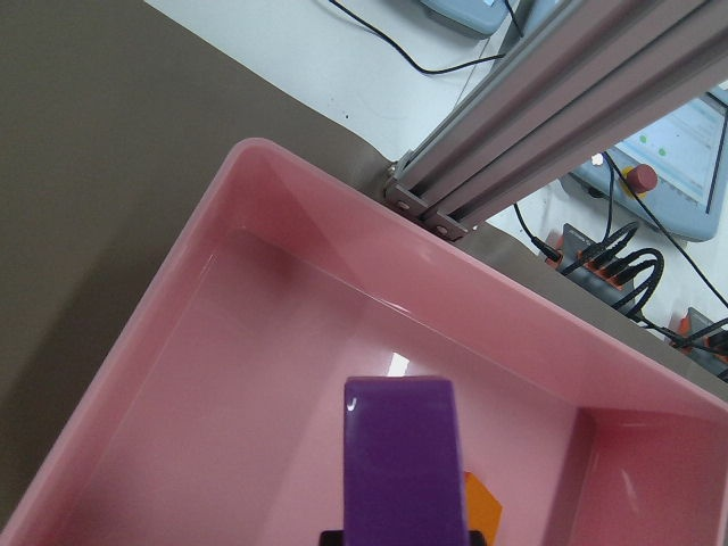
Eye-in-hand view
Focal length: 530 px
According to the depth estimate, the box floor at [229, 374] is twelve inches from the camera.
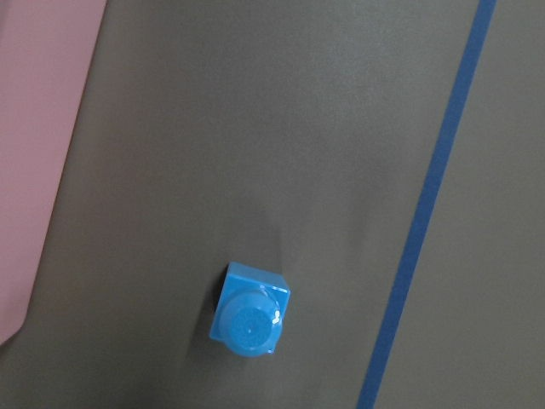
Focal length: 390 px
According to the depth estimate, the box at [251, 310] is seven inches from the camera.
